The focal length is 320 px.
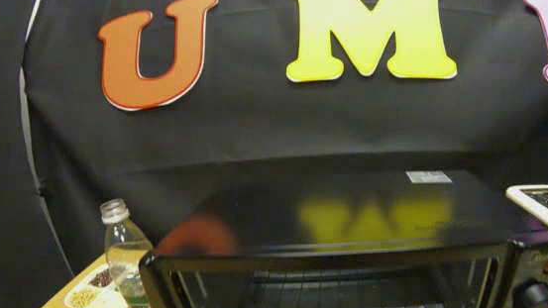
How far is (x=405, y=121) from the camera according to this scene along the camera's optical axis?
21.86 inches

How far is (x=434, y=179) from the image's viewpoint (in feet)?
1.01

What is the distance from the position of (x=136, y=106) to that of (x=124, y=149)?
0.351ft

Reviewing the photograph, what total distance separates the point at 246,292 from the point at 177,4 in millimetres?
667

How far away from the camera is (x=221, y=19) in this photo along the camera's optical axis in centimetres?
60.9

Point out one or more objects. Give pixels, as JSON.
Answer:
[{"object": "oven", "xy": [339, 294]}]

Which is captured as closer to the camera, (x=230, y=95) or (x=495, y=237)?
(x=495, y=237)

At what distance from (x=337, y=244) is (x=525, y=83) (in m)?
0.62

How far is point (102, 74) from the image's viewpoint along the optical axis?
0.66m

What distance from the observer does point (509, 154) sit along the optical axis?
1.692ft

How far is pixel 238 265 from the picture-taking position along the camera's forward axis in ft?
0.62

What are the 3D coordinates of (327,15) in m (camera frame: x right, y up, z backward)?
(0.086, 0.321, -0.575)

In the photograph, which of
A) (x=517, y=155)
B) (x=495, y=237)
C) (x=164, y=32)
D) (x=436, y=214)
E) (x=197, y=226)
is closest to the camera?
(x=495, y=237)

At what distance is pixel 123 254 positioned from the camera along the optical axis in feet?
0.93

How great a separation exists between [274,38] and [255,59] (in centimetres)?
6.3

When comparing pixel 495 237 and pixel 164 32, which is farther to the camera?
pixel 164 32

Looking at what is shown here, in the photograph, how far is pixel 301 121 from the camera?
591mm

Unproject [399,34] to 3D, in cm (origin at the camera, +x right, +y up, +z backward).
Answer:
(22.6, 28.2, -55.2)
